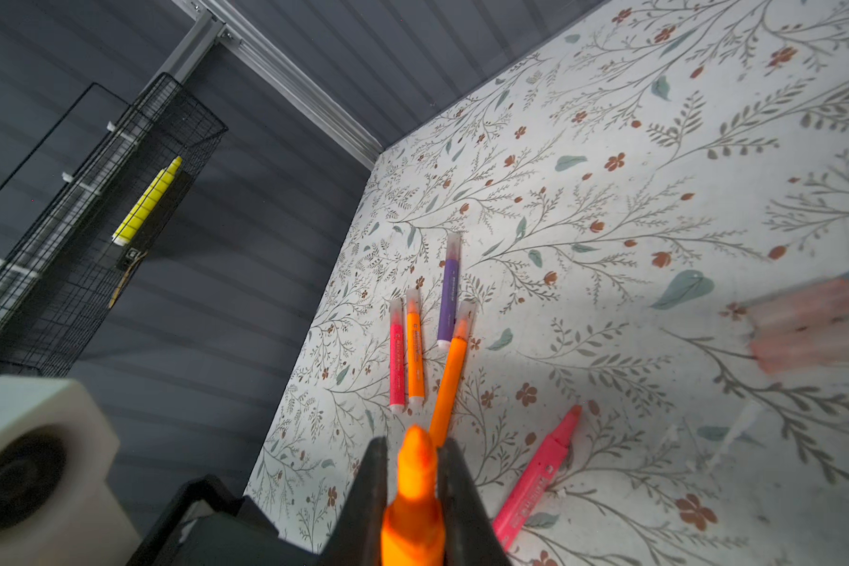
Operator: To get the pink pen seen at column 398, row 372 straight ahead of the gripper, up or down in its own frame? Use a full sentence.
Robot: In the gripper's own frame, pointing straight at the pink pen seen at column 398, row 372 requires the gripper to move down.
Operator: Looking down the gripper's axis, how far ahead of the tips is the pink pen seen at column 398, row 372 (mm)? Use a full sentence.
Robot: Ignoring sideways offset, the pink pen seen at column 398, row 372 is ahead of the fingertips along the gripper's pointing direction by 204 mm.
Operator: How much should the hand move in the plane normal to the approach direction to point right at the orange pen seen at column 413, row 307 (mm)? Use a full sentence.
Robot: The alignment correction needed for the orange pen seen at column 413, row 307 in the gripper's frame is 7 mm to the left and 109 mm down.
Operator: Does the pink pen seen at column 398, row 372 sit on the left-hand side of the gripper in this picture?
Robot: Yes
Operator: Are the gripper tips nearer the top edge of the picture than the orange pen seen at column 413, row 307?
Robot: No.
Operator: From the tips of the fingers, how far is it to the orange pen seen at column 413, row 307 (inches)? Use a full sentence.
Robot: The orange pen seen at column 413, row 307 sits 11.1 in from the gripper's fingertips.
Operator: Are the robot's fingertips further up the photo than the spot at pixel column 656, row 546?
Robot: Yes.
